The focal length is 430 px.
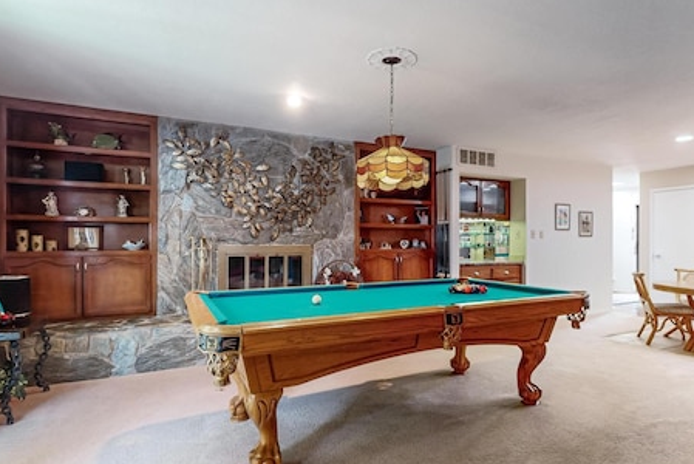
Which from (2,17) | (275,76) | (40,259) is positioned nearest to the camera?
(2,17)

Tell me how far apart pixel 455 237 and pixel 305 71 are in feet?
11.3

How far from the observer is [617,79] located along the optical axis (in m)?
3.31

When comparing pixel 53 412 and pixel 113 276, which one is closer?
pixel 53 412

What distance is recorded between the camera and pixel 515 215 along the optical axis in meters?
6.62

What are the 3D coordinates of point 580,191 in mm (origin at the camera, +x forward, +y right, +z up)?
(6822, 3832, 668)

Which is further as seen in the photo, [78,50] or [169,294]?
[169,294]

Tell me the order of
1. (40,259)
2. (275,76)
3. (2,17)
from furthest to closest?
1. (40,259)
2. (275,76)
3. (2,17)

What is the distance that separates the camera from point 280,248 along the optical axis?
5.33 metres

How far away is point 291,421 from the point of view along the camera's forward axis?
2.86 m

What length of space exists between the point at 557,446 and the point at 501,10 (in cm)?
248

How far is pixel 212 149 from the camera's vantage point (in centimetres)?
506

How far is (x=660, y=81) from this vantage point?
10.9ft

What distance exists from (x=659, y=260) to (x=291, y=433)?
297 inches

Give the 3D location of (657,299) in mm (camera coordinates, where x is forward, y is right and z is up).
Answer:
(7397, 5634, -1217)

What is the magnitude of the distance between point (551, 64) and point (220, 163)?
357cm

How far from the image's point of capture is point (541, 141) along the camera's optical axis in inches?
217

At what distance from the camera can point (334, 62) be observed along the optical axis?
125 inches

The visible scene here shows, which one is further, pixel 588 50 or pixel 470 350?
pixel 470 350

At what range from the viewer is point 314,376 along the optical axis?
2276 mm

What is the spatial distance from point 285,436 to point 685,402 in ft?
9.35

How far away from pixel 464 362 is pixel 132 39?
349 cm

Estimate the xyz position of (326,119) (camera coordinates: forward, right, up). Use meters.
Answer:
(4.74, -0.19, 1.20)
